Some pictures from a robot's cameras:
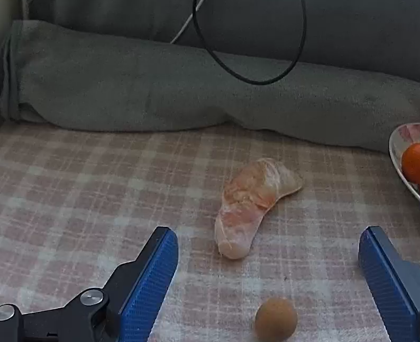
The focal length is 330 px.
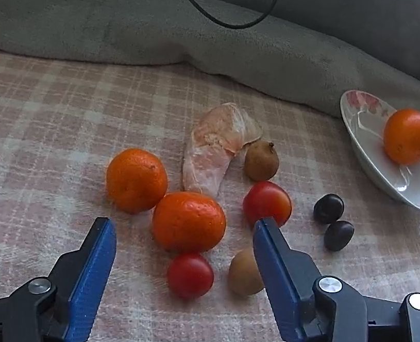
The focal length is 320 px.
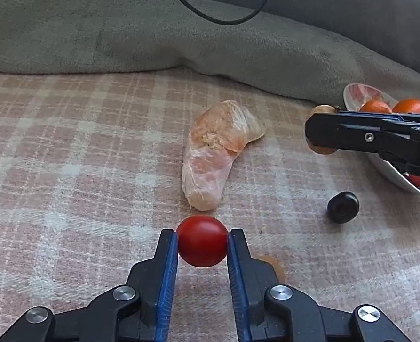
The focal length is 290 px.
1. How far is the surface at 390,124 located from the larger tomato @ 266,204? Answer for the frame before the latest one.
About 8.6 inches
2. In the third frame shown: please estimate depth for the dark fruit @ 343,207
About 7.5 inches
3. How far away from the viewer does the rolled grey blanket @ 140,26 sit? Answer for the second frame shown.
About 9.9 inches
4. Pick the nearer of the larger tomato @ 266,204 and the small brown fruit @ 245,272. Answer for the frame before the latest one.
The small brown fruit
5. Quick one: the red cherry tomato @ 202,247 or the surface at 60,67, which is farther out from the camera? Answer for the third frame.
The surface at 60,67
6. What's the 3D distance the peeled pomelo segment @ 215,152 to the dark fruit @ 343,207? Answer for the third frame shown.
About 3.9 inches
